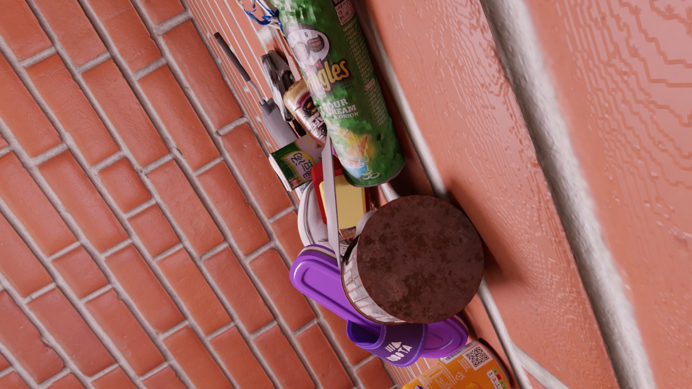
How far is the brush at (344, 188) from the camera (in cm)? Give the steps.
Edges: (333, 156), (352, 228)
Actual span across the line of sight ~ 11.7 cm
Apparent span = sqrt((352 - 333)**2 + (228 - 156)**2) = 74 px
Focal length ~ 500 px
Distance from the camera = focal length * actual span / apparent span = 500 * 11.7 / 74 = 79.1 cm
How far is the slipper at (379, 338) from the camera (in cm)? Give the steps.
Edges: (292, 263), (457, 350)
Actual span across the line of sight ~ 25.9 cm
Apparent span = sqrt((457 - 292)**2 + (350 - 263)**2) = 187 px
Distance from the camera = focal length * actual span / apparent span = 500 * 25.9 / 187 = 69.3 cm
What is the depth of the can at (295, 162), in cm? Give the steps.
Edges: (276, 173), (322, 148)
Actual span across the line of sight ~ 8.3 cm
Apparent span = sqrt((322 - 276)**2 + (173 - 148)**2) = 52 px
Distance from the camera = focal length * actual span / apparent span = 500 * 8.3 / 52 = 79.8 cm
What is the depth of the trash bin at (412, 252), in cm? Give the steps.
Edges: (341, 261), (484, 261)
Actual span across the line of sight ~ 16.3 cm
Apparent span = 484 - 341 = 143 px
Distance from the camera = focal length * actual span / apparent span = 500 * 16.3 / 143 = 57.0 cm
